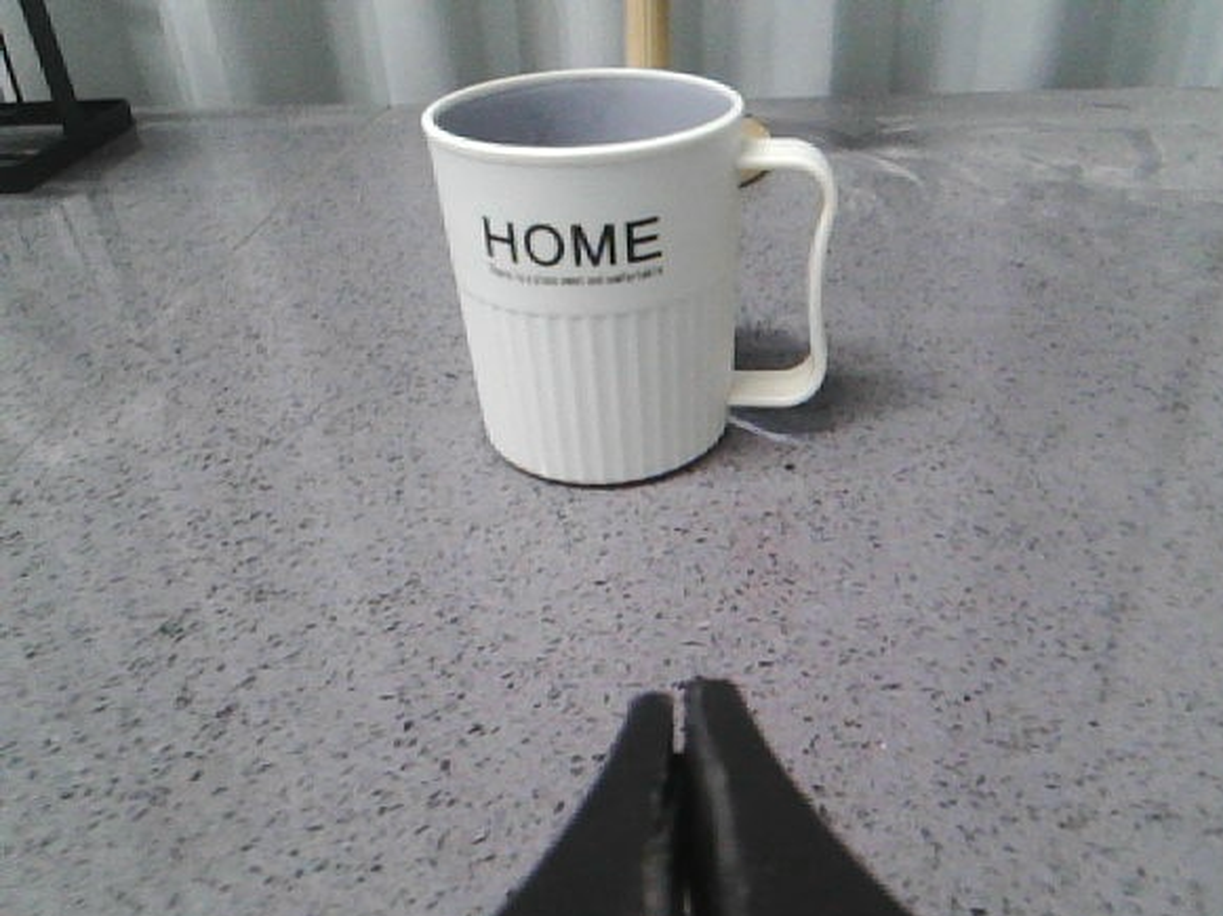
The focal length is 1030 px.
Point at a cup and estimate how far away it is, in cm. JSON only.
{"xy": [586, 184], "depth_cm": 24.5}
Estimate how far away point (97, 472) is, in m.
0.31
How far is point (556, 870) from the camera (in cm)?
7.8
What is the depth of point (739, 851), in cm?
8.0
